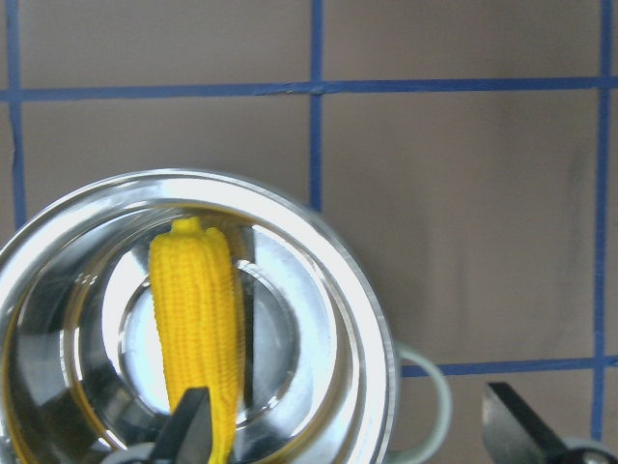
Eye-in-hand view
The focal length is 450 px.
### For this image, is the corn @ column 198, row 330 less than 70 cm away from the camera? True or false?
true

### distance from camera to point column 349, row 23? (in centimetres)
35.9 cm

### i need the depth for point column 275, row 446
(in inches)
13.1 in

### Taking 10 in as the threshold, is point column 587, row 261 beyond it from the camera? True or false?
true

